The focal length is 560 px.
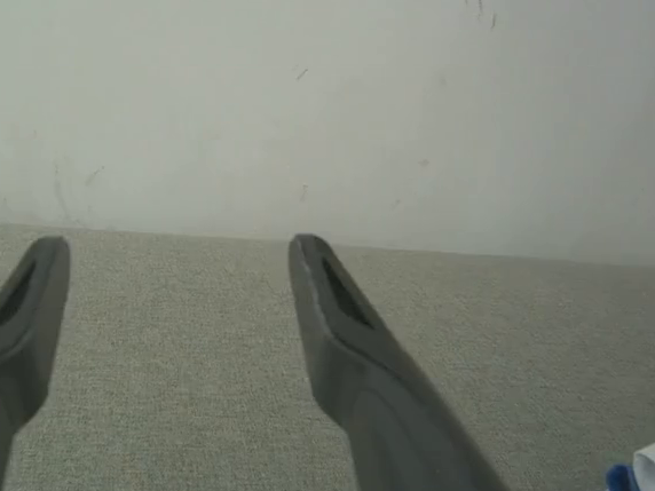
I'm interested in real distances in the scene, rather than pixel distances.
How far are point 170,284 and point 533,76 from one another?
443mm

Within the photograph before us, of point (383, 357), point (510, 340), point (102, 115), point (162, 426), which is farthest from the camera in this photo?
point (102, 115)

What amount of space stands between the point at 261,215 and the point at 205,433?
0.375m

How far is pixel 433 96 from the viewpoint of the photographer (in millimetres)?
604

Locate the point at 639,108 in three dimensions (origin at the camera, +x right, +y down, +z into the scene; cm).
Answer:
(33.0, -15.0, 67.3)

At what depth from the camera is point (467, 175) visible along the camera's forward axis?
2.177ft

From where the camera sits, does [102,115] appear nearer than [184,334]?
No

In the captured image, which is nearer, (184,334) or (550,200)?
(184,334)

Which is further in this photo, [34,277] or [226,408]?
[226,408]

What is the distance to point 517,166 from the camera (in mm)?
673

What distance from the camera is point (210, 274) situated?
404mm

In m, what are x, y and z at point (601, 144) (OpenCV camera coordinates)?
(0.295, -0.113, 0.686)

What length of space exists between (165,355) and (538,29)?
0.495 m

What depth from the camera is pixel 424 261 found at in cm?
50.4

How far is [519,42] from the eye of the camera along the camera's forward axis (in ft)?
1.961

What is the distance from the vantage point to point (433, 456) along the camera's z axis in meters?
0.070

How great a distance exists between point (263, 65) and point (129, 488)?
0.411 meters

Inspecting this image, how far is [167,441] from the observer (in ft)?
0.859

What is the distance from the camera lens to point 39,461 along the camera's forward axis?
0.235 m

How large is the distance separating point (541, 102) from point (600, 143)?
95 mm

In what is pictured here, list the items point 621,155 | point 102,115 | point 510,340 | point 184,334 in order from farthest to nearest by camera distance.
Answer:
point 621,155
point 102,115
point 510,340
point 184,334

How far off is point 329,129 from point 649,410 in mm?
351

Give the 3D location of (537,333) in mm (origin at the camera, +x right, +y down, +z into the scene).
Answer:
(136, 57, 427)
